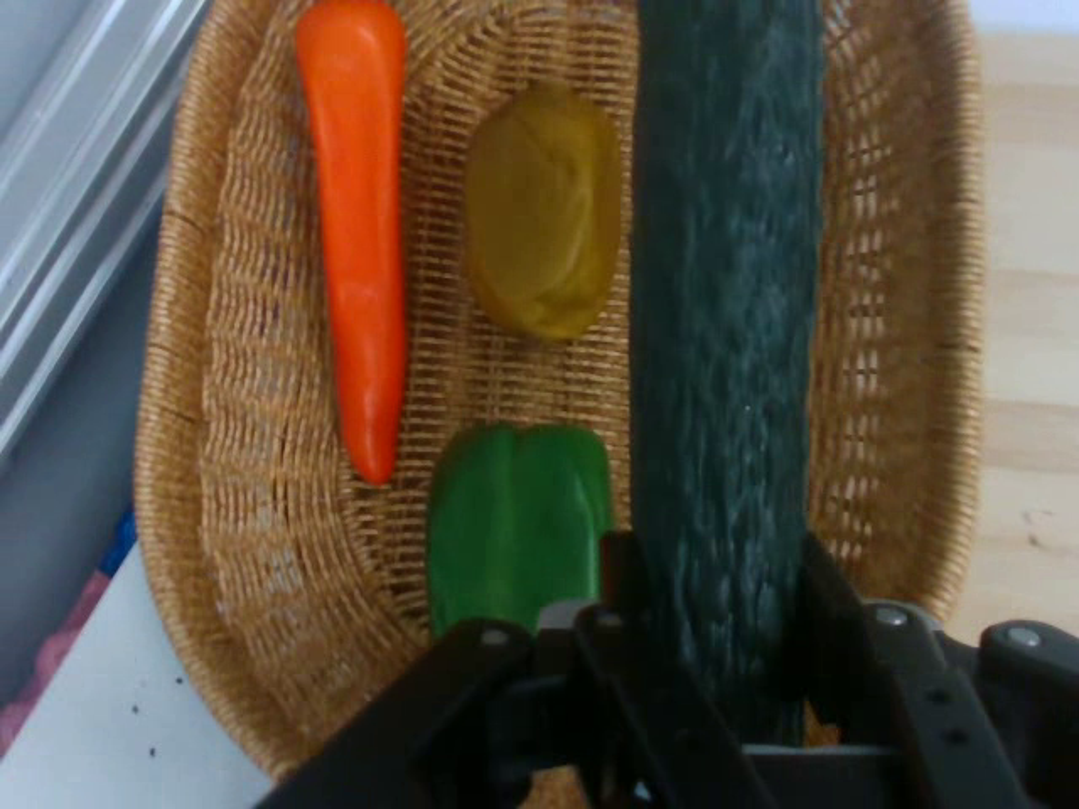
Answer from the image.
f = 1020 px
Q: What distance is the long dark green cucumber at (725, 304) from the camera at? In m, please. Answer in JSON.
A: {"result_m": 0.146}
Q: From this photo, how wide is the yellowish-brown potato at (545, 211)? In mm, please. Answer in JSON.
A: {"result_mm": 54}
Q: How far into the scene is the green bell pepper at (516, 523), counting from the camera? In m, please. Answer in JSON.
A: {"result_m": 0.326}
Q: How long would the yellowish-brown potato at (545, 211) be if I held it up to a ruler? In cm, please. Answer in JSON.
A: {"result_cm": 9.2}
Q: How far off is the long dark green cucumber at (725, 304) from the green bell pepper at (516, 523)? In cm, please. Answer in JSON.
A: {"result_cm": 19.0}
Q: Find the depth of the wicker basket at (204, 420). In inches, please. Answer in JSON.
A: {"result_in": 14.4}
